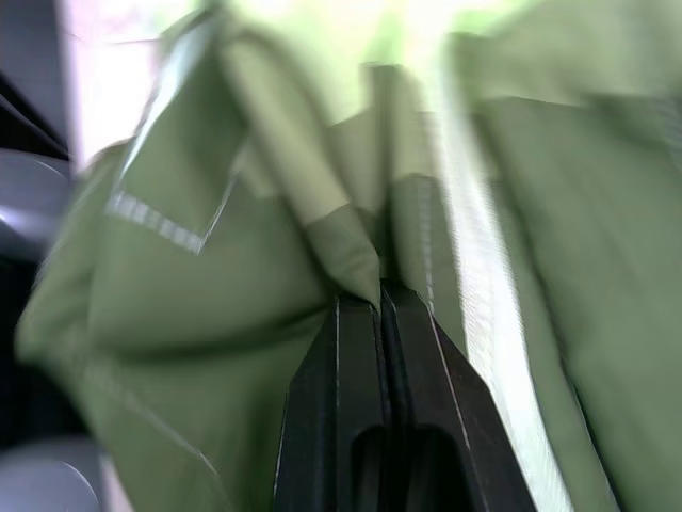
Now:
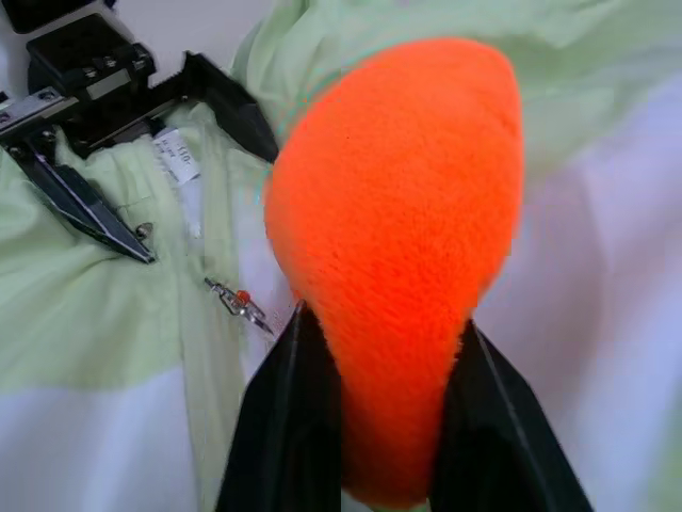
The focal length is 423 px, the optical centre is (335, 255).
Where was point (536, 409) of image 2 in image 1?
on the gripper
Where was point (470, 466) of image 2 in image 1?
on the gripper
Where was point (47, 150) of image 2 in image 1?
out of view
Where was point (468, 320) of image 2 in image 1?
on the gripper
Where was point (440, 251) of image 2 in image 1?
out of view
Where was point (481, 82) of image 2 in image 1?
out of view
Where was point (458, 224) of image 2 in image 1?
out of view
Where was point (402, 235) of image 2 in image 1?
out of view
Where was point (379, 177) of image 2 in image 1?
out of view
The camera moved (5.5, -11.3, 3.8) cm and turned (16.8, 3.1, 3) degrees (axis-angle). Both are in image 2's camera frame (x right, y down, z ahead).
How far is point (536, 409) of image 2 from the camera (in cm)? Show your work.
Same point in image 1: it moves with the camera, so can't triangulate
Depth: about 6.1 cm
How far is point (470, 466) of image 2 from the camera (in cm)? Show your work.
Same point in image 1: it moves with the camera, so can't triangulate
Depth: about 6.0 cm
